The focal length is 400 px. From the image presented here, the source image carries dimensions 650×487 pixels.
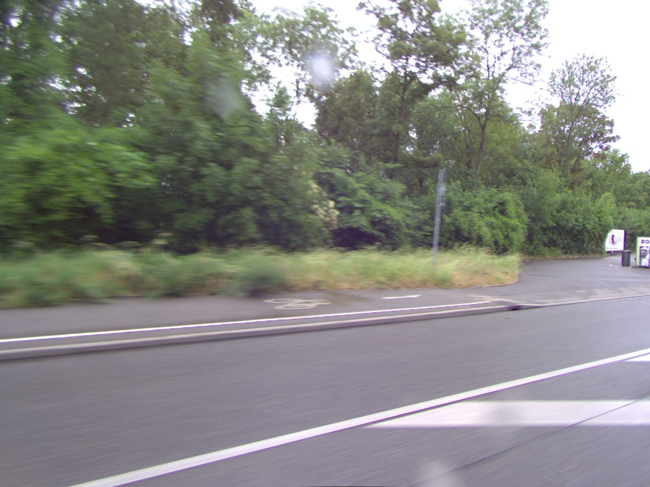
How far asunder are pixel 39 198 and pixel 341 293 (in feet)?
26.1

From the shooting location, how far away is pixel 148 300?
796 centimetres

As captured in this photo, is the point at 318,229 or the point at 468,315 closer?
the point at 468,315

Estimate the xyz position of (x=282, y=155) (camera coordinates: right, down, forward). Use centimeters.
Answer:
(-129, -257, 1232)

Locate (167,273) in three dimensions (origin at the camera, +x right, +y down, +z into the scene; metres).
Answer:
(-3.14, 0.58, 8.25)

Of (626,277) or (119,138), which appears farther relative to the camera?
(626,277)

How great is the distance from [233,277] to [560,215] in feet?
111

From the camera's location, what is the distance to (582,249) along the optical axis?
125 ft

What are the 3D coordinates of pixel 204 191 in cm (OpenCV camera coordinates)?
(-358, -149, 1225)

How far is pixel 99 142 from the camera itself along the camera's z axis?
39.4ft

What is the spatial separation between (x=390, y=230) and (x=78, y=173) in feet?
45.1

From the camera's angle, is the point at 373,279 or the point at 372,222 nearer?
the point at 373,279

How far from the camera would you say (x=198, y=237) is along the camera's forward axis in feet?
41.7

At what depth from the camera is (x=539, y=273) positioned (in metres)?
17.5

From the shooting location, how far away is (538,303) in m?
9.66

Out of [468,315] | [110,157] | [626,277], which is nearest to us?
[468,315]

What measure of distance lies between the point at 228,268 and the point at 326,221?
25.4ft

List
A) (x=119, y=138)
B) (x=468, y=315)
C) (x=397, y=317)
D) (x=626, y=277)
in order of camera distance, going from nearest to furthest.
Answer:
(x=397, y=317) < (x=468, y=315) < (x=119, y=138) < (x=626, y=277)

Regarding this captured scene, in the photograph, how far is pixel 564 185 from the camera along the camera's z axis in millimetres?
37090

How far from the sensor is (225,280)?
927 centimetres

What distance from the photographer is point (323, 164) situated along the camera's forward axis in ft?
59.7

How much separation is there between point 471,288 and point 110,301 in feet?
29.7

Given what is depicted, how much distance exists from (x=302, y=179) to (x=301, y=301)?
18.4 feet
